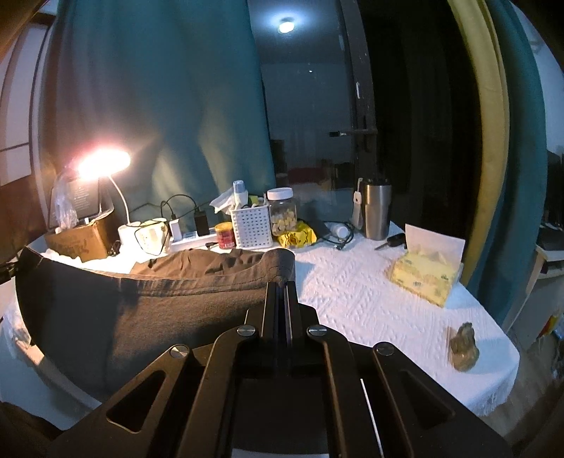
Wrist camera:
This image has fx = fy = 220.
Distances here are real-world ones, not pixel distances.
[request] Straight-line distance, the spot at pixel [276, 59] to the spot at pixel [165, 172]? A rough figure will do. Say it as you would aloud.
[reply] Forty-eight centimetres
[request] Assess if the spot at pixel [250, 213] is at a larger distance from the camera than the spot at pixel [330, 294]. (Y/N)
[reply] Y
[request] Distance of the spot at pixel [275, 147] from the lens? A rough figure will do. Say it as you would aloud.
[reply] Sixty-four centimetres
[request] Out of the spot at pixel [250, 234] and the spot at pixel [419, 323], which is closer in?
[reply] The spot at pixel [419, 323]
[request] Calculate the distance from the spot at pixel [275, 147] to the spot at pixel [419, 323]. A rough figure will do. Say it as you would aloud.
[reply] Fifty-nine centimetres
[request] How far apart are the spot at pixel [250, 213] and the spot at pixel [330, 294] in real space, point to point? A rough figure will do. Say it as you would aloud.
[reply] Twenty-eight centimetres
